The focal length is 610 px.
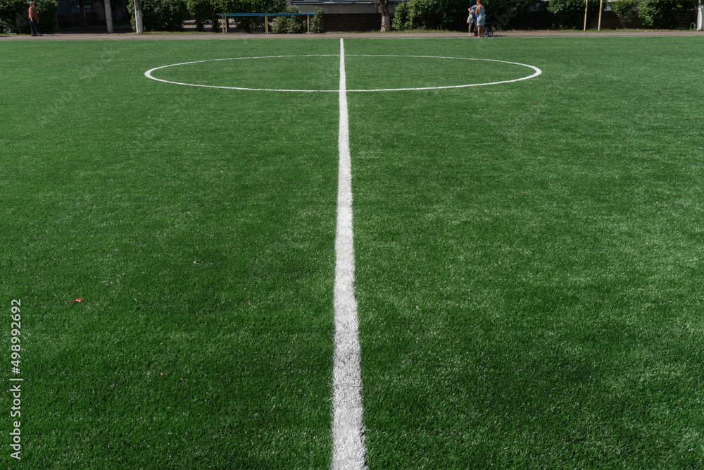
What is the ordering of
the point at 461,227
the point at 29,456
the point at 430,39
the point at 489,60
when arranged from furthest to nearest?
the point at 430,39 > the point at 489,60 > the point at 461,227 > the point at 29,456

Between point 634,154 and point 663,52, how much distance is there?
15945 millimetres

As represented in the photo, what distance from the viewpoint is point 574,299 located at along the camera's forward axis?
150 inches

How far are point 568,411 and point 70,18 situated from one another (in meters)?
65.9

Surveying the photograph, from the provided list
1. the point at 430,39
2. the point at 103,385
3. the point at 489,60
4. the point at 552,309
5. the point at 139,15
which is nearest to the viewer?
the point at 103,385

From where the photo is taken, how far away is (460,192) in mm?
5895

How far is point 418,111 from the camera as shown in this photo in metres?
10.0

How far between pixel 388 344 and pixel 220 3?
1501 inches

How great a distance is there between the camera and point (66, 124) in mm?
9172

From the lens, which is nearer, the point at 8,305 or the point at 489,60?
the point at 8,305

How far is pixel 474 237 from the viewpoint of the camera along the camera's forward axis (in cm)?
480

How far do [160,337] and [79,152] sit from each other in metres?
4.96

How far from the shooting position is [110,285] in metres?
3.97

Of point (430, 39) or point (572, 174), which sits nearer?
point (572, 174)

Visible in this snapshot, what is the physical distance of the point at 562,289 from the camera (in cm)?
392

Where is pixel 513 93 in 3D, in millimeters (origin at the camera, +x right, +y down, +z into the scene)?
(3141, -2751, 11938)

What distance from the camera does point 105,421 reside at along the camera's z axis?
8.84 ft

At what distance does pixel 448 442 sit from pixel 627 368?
1135 millimetres

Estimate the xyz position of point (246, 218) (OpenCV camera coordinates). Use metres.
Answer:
(-0.89, -0.14, 5.18)

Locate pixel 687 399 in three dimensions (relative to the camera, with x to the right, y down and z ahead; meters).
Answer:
(1.57, 0.77, 2.87)

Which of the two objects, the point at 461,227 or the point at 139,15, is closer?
the point at 461,227

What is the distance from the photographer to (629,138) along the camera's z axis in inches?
319

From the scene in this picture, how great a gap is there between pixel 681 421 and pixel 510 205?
3.02 m
